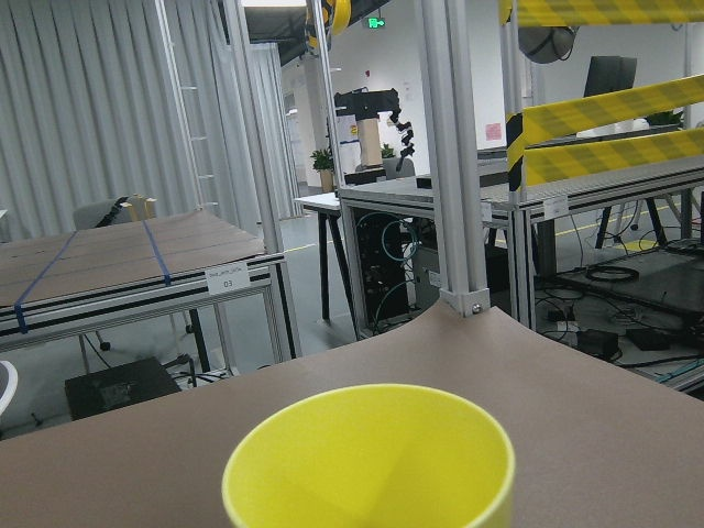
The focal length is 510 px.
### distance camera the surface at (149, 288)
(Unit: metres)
Around 0.933 m.

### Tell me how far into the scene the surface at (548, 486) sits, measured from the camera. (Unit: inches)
It's 9.7 in away.

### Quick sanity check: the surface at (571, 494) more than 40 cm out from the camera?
No.

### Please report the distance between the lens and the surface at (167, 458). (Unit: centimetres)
I'd estimate 31.3 cm.

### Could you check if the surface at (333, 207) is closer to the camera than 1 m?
No.

